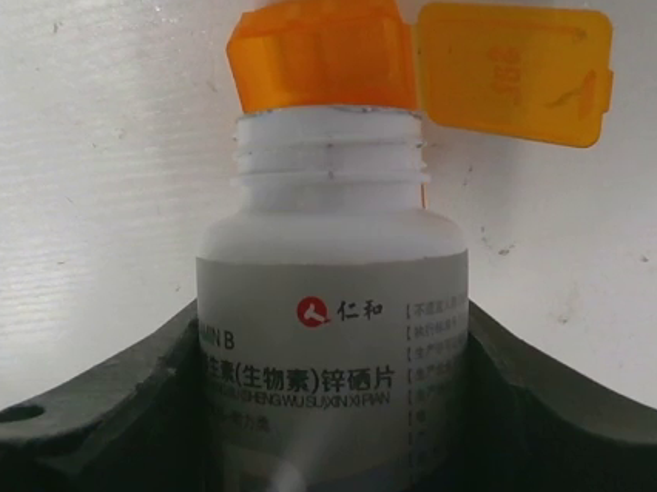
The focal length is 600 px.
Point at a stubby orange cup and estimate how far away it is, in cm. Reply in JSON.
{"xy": [323, 50], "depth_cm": 12.4}
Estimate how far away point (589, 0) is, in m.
0.144
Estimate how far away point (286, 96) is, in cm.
12.7
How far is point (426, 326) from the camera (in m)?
0.097
